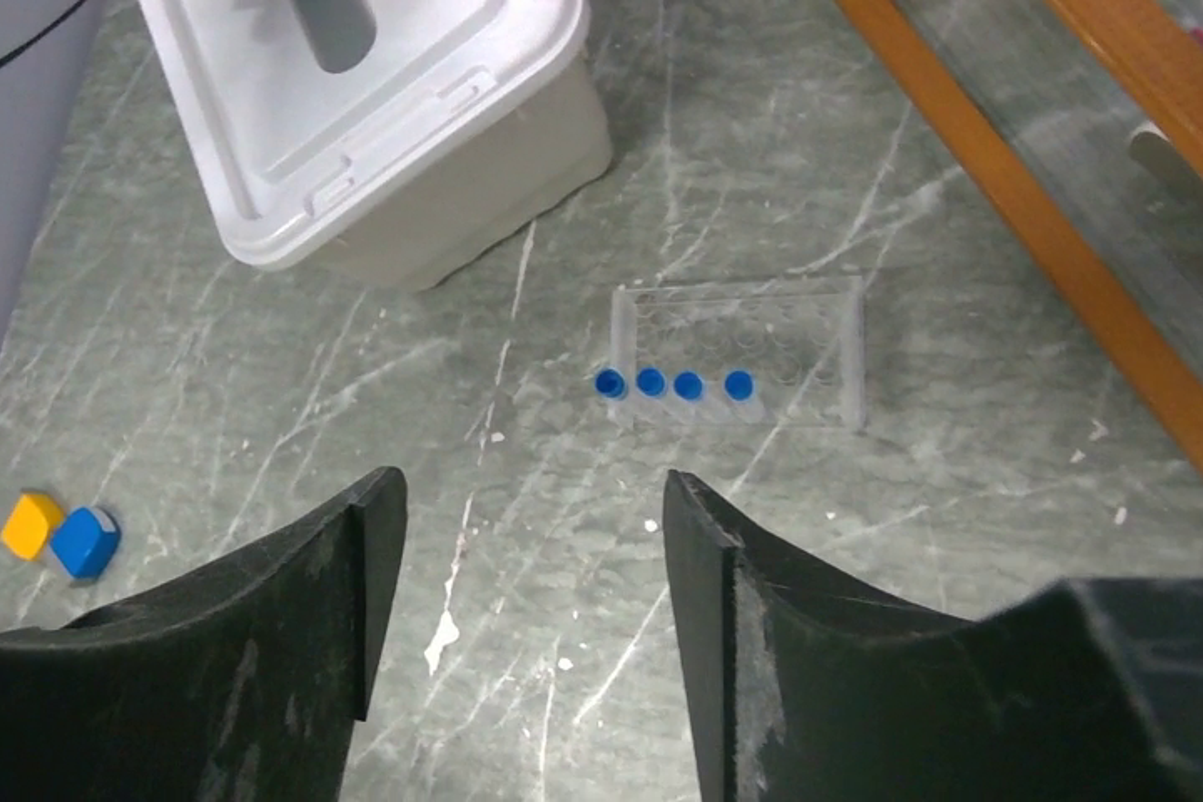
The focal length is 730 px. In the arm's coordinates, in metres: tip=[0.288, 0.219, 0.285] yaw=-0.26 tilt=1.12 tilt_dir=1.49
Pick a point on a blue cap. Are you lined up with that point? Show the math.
Blue cap: pixel (609, 385)
Going straight down, the gripper lands at: (727, 530)
Gap right in the image ≈ -0.041 m
Gap up in the image ≈ 0.068 m
Image right, in the arm's axes = (cos(yaw), sin(yaw)) = (cos(-0.26), sin(-0.26)) = (0.966, -0.257)
Image up, in the arm's axes = (-sin(yaw), cos(yaw)) = (0.257, 0.966)
Move = gap right × image right + gap up × image up = -0.041 × (0.966, -0.257) + 0.068 × (0.257, 0.966) = (-0.022, 0.076) m
Target = tip + move = (0.288, 0.219) + (-0.022, 0.076) = (0.266, 0.295) m
Length of the move = √((-0.022)² + 0.076²) = 0.079 m
Lined up (within 0.02 m)? 0.079 ≥ 0.02, so no
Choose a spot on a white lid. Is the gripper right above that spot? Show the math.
White lid: pixel (314, 141)
Going straight down, the gripper lands at: (727, 530)
Gap right in the image ≈ -0.163 m
Gap up in the image ≈ 0.182 m
Image right, in the arm's axes = (cos(yaw), sin(yaw)) = (cos(-0.26), sin(-0.26)) = (0.966, -0.257)
Image up, in the arm's axes = (-sin(yaw), cos(yaw)) = (0.257, 0.966)
Move = gap right × image right + gap up × image up = -0.163 × (0.966, -0.257) + 0.182 × (0.257, 0.966) = (-0.111, 0.218) m
Target = tip + move = (0.288, 0.219) + (-0.111, 0.218) = (0.177, 0.437) m
Length of the move = √((-0.111)² + 0.218²) = 0.245 m
Lined up (within 0.02 m)? 0.245 ≥ 0.02, so no
